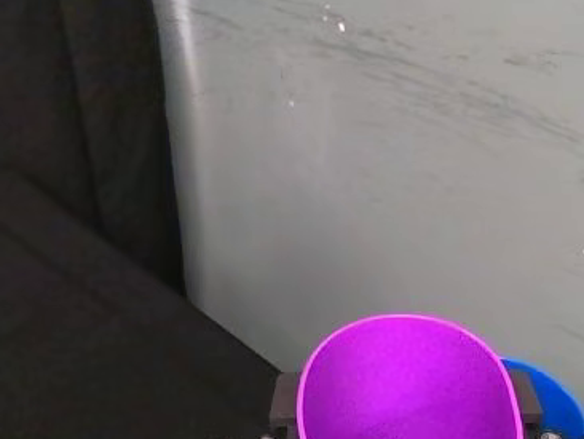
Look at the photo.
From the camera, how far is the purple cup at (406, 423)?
Approximately 16.8 centimeters
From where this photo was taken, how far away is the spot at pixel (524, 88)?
Approximately 53.8 centimeters
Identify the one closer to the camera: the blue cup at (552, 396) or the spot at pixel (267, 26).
The blue cup at (552, 396)
